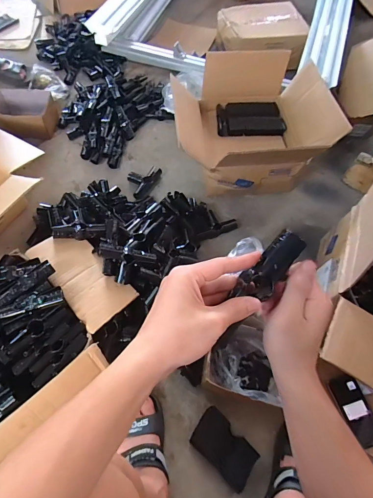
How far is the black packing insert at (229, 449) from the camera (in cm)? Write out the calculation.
Endpoints: (198, 421), (249, 476)
Physical size ≈ 15.8 cm
Size in the image = sqrt((249 - 198)^2 + (476 - 421)^2) = 75 px
Focal length ≈ 310 px
Depth = focal length * physical size / size in the image = 310 * 15.8 / 75 = 65.3 cm
